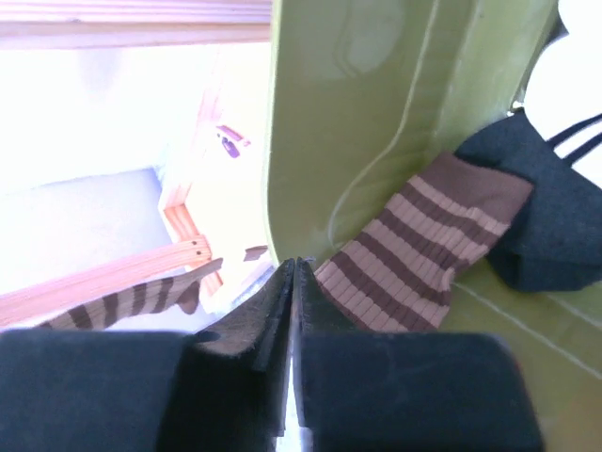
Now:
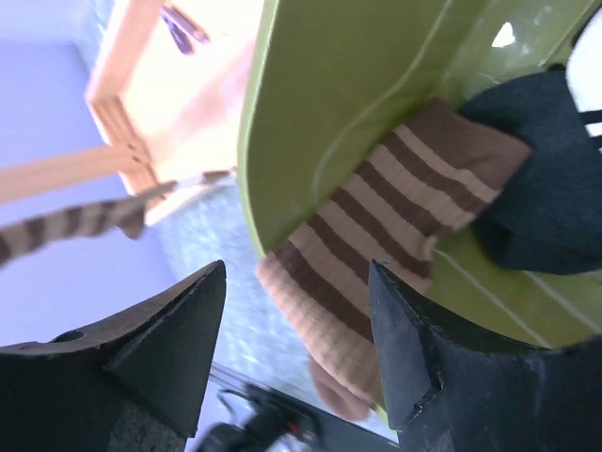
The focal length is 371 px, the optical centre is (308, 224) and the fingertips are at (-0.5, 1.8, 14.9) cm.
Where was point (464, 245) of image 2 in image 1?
[483, 277]
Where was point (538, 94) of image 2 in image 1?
[510, 134]
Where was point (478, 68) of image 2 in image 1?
[461, 124]
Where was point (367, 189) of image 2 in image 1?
[386, 231]
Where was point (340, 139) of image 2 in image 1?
[347, 194]
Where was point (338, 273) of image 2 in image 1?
[358, 300]
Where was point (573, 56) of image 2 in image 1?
[525, 96]
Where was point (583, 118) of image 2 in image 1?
[550, 145]
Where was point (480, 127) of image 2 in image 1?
[484, 170]
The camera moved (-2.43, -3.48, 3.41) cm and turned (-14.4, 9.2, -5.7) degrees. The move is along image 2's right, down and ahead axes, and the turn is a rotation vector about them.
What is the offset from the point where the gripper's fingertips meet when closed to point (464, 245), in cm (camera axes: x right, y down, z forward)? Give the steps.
Match in image 1: (483, 277)
Lens distortion: small
With the camera's turn undone = (483, 277) rotated by (14.4, -9.2, 5.7) degrees = (412, 196)
Parallax in x = 412 - 464 = -52 px
Pixels from centre = 412 - 308 = 104 px
Depth = (focal length * move right - pixels from centre * move ahead) / parallax = (371 * (-2.43) - 104 * 3.41) / (-52) = (-901.53 - 354.64) / (-52) = -1256.17 / (-52) = 24.2 cm
Right of the camera = (x - centre x) * depth / focal length = (464 - 308) * 24.2 / 371 = 10.2 cm
Down from the camera = (y - centre y) * depth / focal length = (245 - 224) * 24.2 / 371 = 1.4 cm
Offset = (right, down, depth) - fingertips = (10.2, 1.4, 24.2) - (-0.5, 1.8, 14.9) = (10.7, -0.4, 9.3) cm
Between the fingers? no
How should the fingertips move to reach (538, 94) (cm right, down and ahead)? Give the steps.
Match in image 1: (510, 134)
Lens distortion: small
With the camera's turn undone = (510, 134) rotated by (14.4, -9.2, 5.7) degrees = (465, 57)
Parallax in x = 465 - 538 = -73 px
Pixels from centre = 465 - 308 = 157 px
Depth = (focal length * move right - pixels from centre * move ahead) / parallax = (371 * (-2.43) - 157 * 3.41) / (-73) = (-901.53 - 535.37) / (-73) = -1436.9 / (-73) = 19.7 cm
Right of the camera: about 12.4 cm
Down from the camera: about -7.0 cm
Offset = (right, down, depth) - fingertips = (12.4, -7.0, 19.7) - (-0.5, 1.8, 14.9) = (12.9, -8.8, 4.8) cm
Between the fingers? no
